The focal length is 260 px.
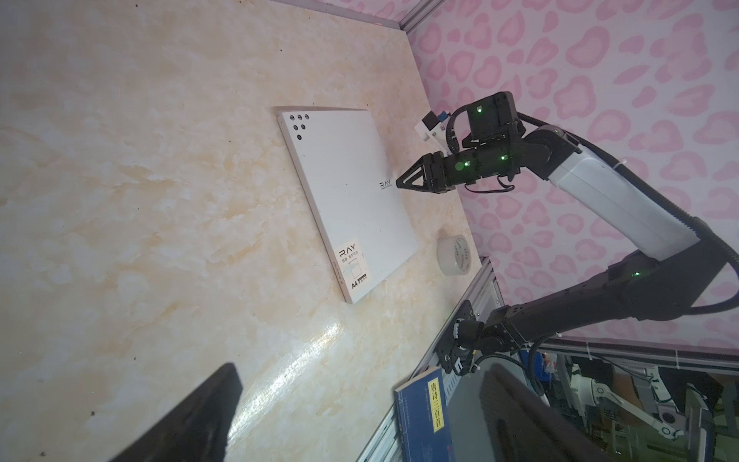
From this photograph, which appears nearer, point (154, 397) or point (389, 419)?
point (154, 397)

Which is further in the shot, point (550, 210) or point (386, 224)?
point (550, 210)

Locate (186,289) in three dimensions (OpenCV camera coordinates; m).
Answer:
(-0.199, 0.063, 0.297)

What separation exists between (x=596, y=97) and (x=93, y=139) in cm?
90.1

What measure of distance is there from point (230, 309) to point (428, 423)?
43.9 centimetres

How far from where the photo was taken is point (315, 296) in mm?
408

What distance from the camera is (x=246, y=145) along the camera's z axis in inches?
14.72

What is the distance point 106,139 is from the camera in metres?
0.272

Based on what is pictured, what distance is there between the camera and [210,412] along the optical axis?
0.077 metres

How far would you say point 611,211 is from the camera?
37.2 cm

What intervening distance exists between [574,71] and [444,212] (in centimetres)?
41.5

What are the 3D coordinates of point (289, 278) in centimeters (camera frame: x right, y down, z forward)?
(-10.4, 6.6, 38.3)

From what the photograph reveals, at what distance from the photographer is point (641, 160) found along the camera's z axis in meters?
0.582

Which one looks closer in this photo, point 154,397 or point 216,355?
point 154,397

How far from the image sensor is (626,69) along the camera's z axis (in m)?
0.548

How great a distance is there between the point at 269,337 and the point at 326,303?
0.100 metres

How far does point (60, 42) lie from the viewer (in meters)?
0.261

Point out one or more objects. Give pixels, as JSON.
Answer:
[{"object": "clear tape roll", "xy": [455, 254]}]
